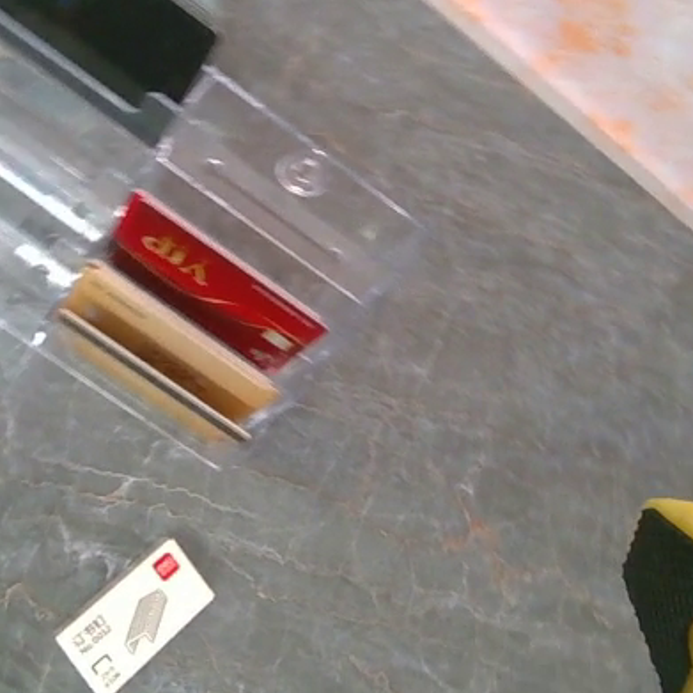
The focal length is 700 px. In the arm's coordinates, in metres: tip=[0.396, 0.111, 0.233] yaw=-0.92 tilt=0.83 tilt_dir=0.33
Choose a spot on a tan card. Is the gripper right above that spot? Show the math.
Tan card: at (162, 357)
Going straight down, the gripper lands at: (113, 508)
Offset right in the picture ≈ 0.010 m
Offset up in the picture ≈ 0.056 m
Picture right, in the arm's axes = (cos(yaw), sin(yaw)) = (cos(-0.92), sin(-0.92)) = (0.606, -0.796)
Picture up, in the arm's axes = (-sin(yaw), cos(yaw)) = (0.796, 0.606)
Move = offset right * picture right + offset up * picture up = 0.010 * (0.606, -0.796) + 0.056 * (0.796, 0.606) = (0.051, 0.026) m
Goal = tip + move = (0.396, 0.111) + (0.051, 0.026) = (0.447, 0.137) m
Length of the move = sqrt(0.051^2 + 0.026^2) = 0.057 m
Lined up (within 0.02 m)? 0.057 >= 0.02, so no
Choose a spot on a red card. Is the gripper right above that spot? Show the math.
Red card: at (215, 277)
Going straight down, the gripper lands at: (113, 508)
Offset right in the picture ≈ 0.026 m
Offset up in the picture ≈ 0.085 m
Picture right, in the arm's axes = (cos(yaw), sin(yaw)) = (cos(-0.92), sin(-0.92)) = (0.606, -0.796)
Picture up, in the arm's axes = (-sin(yaw), cos(yaw)) = (0.796, 0.606)
Move = offset right * picture right + offset up * picture up = 0.026 * (0.606, -0.796) + 0.085 * (0.796, 0.606) = (0.083, 0.031) m
Goal = tip + move = (0.396, 0.111) + (0.083, 0.031) = (0.479, 0.142) m
Length of the move = sqrt(0.083^2 + 0.031^2) = 0.089 m
Lined up (within 0.02 m)? 0.089 >= 0.02, so no
